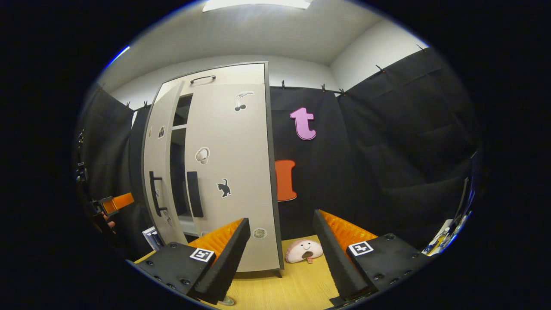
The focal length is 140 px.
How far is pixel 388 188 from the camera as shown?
68.5cm

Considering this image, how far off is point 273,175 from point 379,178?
31.85 inches

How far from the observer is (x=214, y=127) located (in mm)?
412

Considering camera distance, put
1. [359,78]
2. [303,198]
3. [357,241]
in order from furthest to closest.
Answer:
[359,78] → [303,198] → [357,241]

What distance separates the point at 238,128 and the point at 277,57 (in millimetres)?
1897

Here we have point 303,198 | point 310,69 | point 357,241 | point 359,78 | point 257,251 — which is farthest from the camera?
point 310,69

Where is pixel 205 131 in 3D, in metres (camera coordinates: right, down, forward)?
(-0.238, -0.101, 0.407)

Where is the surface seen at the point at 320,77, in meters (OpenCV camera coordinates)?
(0.622, -1.289, 1.548)

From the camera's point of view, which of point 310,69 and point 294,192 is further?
point 310,69

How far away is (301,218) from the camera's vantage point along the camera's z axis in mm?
953

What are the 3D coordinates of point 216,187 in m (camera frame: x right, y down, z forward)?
(-0.189, 0.104, 0.394)

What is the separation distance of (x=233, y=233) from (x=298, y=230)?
3.422 feet

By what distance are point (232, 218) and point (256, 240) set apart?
123 mm

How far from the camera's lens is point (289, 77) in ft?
4.803

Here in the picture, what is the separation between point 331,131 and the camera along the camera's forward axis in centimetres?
101.5

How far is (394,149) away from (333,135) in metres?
0.497

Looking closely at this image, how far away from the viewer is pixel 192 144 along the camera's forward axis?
398 mm

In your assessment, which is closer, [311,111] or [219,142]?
[219,142]

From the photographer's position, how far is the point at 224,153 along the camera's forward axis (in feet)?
1.336

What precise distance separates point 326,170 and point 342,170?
137 millimetres

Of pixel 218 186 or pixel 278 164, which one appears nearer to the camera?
pixel 218 186

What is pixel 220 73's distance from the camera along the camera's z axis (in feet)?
1.441

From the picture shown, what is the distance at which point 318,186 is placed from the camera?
967 millimetres
